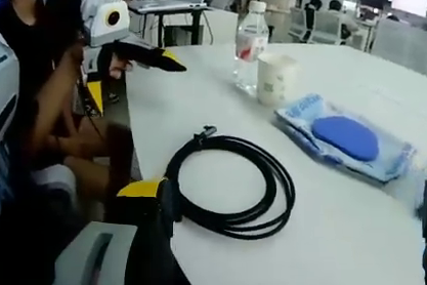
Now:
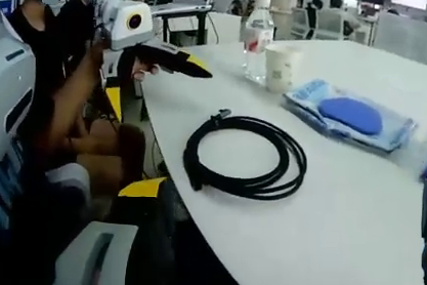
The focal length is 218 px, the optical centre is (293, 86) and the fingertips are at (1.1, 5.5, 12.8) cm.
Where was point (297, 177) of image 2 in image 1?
[283, 213]
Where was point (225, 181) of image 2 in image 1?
[205, 216]
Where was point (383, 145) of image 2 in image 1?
[378, 175]
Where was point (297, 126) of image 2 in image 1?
[287, 149]
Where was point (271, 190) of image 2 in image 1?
[254, 228]
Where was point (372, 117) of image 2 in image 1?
[368, 140]
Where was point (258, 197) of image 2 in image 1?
[239, 236]
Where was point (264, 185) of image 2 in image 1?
[247, 221]
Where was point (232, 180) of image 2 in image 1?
[213, 215]
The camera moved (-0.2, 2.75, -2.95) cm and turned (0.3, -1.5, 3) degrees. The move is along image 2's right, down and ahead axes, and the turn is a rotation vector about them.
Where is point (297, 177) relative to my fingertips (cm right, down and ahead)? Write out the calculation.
Match in image 1: (283, 213)
Lens distortion: too large to triangulate
Estimated depth ≈ 20.5 cm
Right of the camera ≈ 0.4 cm
Down from the camera ≈ 9.2 cm
Offset = (right, down, depth) − fingertips = (0.4, 9.2, 20.5) − (1.1, 5.5, 12.8) = (-0.7, 3.7, 7.7) cm
Would closing now pinch that exact spot? no
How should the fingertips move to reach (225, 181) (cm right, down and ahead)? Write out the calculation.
Match in image 1: (205, 216)
Lens distortion: too large to triangulate
Estimated depth ≈ 18.2 cm
Right of the camera ≈ -6.3 cm
Down from the camera ≈ 9.0 cm
Offset = (right, down, depth) − fingertips = (-6.3, 9.0, 18.2) − (1.1, 5.5, 12.8) = (-7.4, 3.5, 5.4) cm
Would closing now pinch that exact spot? no
